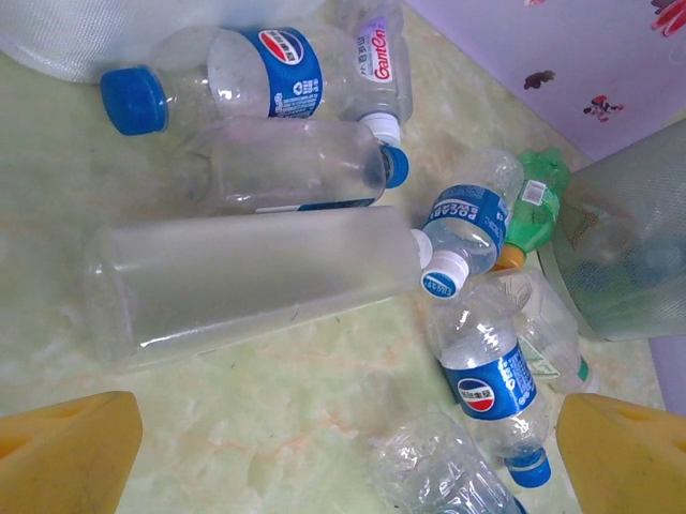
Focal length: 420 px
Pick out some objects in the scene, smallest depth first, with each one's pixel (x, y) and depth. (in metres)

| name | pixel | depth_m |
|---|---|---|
| frosted plastic bottle | [159, 291] | 0.155 |
| frosted plastic bottle | [238, 164] | 0.202 |
| frosted plastic bottle | [198, 77] | 0.208 |
| frosted plastic bottle | [429, 464] | 0.225 |
| frosted plastic bottle | [474, 339] | 0.283 |
| frosted plastic bottle | [383, 102] | 0.303 |
| frosted plastic bottle | [465, 226] | 0.308 |
| frosted plastic bottle | [547, 332] | 0.329 |
| green plastic bottle | [536, 209] | 0.399 |
| gray mesh basket | [615, 253] | 0.425 |

